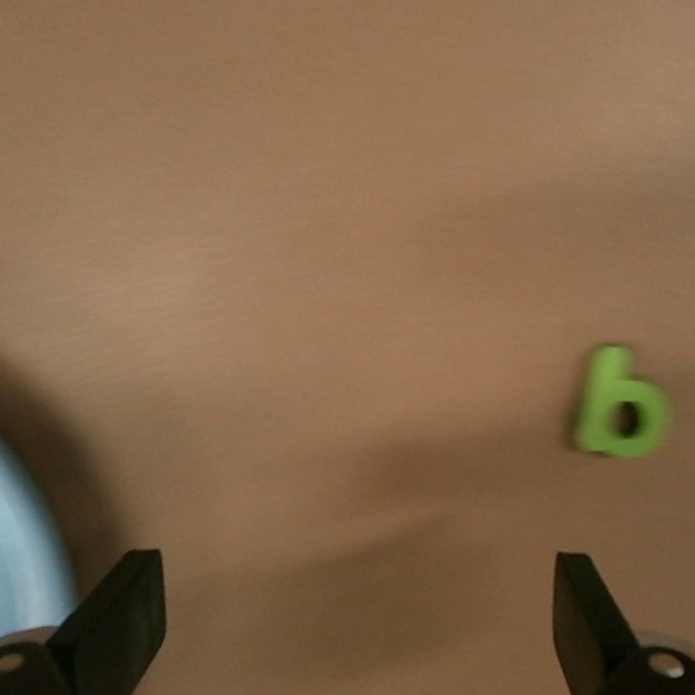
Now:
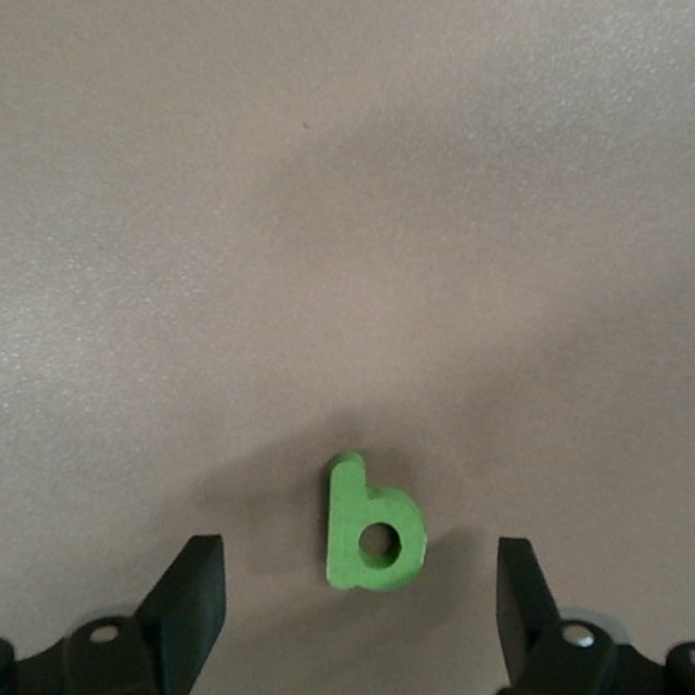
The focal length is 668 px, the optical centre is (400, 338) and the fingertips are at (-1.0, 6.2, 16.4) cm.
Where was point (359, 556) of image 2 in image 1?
[608, 426]
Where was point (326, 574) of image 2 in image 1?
[575, 437]
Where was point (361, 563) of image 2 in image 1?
[609, 432]
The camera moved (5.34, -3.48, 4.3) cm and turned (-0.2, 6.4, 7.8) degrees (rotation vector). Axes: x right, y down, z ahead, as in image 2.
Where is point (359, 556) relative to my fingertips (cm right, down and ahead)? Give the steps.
Same point in image 1: (608, 426)
Lens distortion: small
Corrected for the turn = (608, 426) rotated by (0.2, -6.4, -7.8) degrees = (538, 398)
Shift in x = 538 - 359 = 179 px
Pixels from centre = 538 - 400 = 138 px
Depth = (focal length · move right - pixels from centre · move ahead) / shift = (668 · 5.34 - 138 · 4.3) / 179 = (3567.12 - 593.4) / 179 = 2973.72 / 179 = 16.6 cm
Right of the camera = (x - centre x) · depth / focal length = (359 - 400) · 16.6 / 668 = -1.0 cm
Down from the camera = (y - centre y) · depth / focal length = (556 - 338) · 16.6 / 668 = 5.4 cm
Offset = (right, down, depth) - fingertips = (-1.0, 5.4, 16.6) - (-1.0, 6.2, 16.4) = (0.0, -0.8, 0.2) cm
Between the fingers? yes
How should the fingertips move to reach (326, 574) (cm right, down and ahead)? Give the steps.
Same point in image 1: (575, 437)
Lens distortion: small
Corrected for the turn = (575, 437) rotated by (0.2, -6.4, -7.8) degrees = (509, 413)
Shift in x = 509 - 326 = 183 px
Pixels from centre = 509 - 400 = 109 px
Depth = (focal length · move right - pixels from centre · move ahead) / shift = (668 · 5.34 - 109 · 4.3) / 183 = (3567.12 - 468.7) / 183 = 3098.42 / 183 = 16.9 cm
Right of the camera = (x - centre x) · depth / focal length = (326 - 400) · 16.9 / 668 = -1.9 cm
Down from the camera = (y - centre y) · depth / focal length = (574 - 338) · 16.9 / 668 = 6.0 cm
Offset = (right, down, depth) - fingertips = (-1.9, 6.0, 16.9) - (-1.0, 6.2, 16.4) = (-0.9, -0.2, 0.5) cm
Between the fingers? yes
